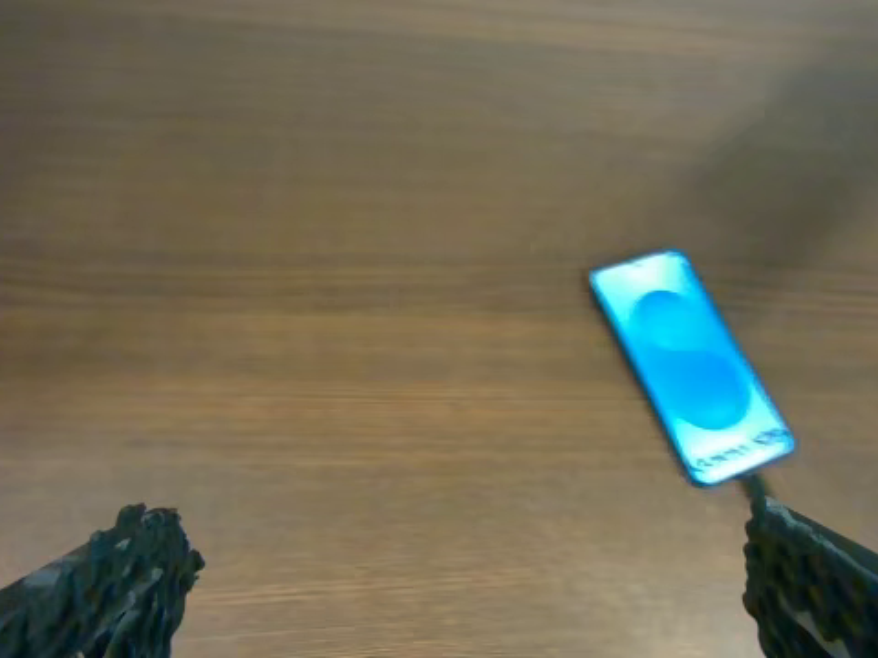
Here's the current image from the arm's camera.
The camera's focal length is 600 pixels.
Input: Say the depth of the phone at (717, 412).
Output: About 37.6 cm.
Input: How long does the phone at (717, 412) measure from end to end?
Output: About 15.8 cm.
